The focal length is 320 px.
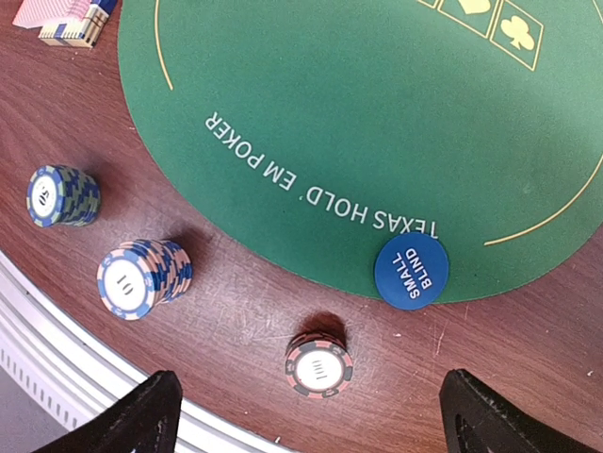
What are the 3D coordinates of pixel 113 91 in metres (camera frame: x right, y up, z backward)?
(-0.147, 0.101, -0.199)

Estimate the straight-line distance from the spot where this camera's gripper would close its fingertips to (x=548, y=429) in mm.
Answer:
71

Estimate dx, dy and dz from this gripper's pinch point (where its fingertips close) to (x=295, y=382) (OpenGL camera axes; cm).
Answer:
(-0.8, -4.0, -8.3)

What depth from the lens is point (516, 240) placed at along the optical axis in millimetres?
189

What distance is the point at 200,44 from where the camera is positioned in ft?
0.633

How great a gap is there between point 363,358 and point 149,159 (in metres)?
0.197

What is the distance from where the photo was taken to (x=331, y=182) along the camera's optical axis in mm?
193

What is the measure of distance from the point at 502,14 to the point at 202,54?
23.4cm

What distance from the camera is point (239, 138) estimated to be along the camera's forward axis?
0.194 metres

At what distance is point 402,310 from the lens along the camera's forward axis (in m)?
0.195

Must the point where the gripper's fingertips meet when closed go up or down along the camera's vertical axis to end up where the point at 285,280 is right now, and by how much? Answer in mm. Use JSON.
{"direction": "up", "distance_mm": 19}

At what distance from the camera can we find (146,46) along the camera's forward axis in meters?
0.194

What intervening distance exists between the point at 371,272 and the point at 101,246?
7.56 inches

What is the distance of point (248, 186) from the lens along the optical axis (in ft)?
0.638

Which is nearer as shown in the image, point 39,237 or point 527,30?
point 527,30

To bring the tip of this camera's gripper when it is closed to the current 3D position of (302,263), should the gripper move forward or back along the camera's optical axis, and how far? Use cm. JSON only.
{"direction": "forward", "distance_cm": 10.2}

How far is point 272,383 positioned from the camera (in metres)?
0.200

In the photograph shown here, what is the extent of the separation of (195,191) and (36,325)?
205mm

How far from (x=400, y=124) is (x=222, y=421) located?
0.243 meters

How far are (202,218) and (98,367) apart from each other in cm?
15.8

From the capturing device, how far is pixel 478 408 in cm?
7.2

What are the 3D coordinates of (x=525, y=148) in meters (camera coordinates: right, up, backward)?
(0.156, 0.054, -0.186)

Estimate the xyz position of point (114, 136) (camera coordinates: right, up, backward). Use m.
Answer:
(-0.140, 0.064, -0.200)
